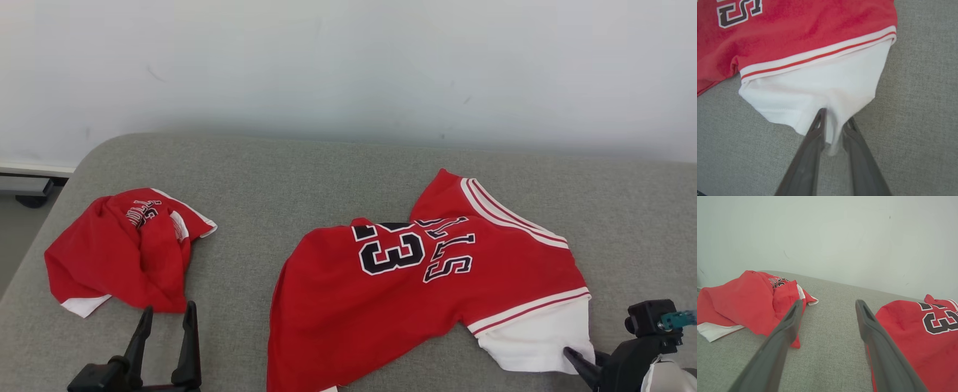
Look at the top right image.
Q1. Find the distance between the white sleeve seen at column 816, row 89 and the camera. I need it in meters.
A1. The white sleeve seen at column 816, row 89 has a depth from the camera of 0.129 m.

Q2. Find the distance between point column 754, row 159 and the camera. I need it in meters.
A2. Point column 754, row 159 has a depth from the camera of 0.152 m.

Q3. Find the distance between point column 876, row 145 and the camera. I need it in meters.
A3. Point column 876, row 145 has a depth from the camera of 0.121 m.

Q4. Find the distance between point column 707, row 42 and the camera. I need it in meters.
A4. Point column 707, row 42 has a depth from the camera of 0.183 m.

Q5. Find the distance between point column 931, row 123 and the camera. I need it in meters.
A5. Point column 931, row 123 has a depth from the camera of 0.112 m.

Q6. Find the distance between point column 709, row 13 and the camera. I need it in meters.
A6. Point column 709, row 13 has a depth from the camera of 0.161 m.

